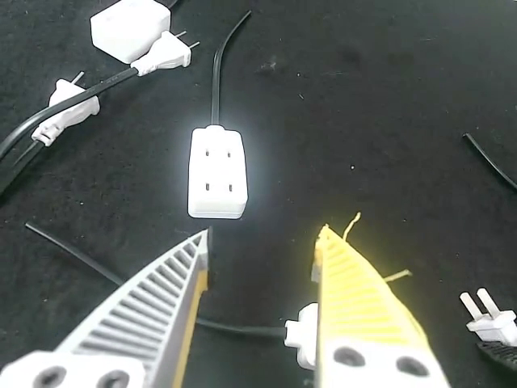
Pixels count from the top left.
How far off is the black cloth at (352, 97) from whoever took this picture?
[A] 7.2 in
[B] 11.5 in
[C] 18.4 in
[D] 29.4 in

[B] 11.5 in

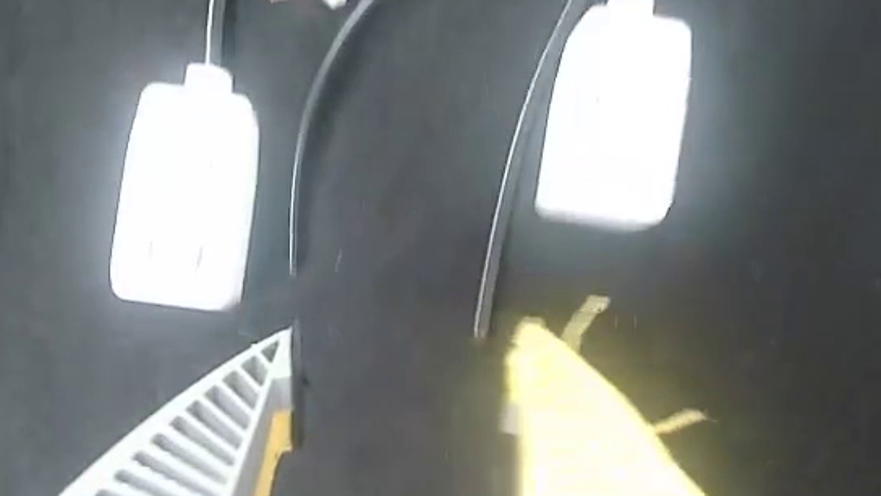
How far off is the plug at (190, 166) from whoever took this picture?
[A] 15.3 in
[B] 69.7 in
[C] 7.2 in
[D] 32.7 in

[C] 7.2 in

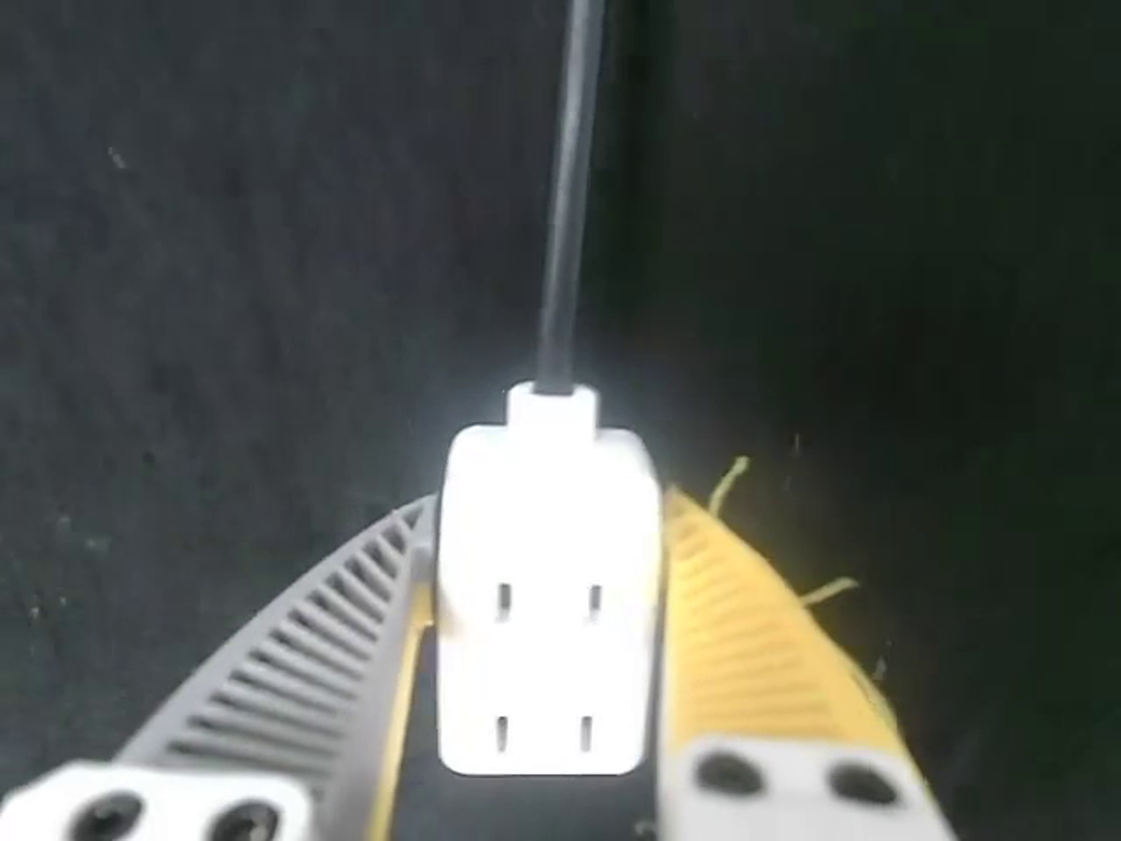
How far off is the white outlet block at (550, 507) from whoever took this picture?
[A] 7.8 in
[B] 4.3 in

[B] 4.3 in

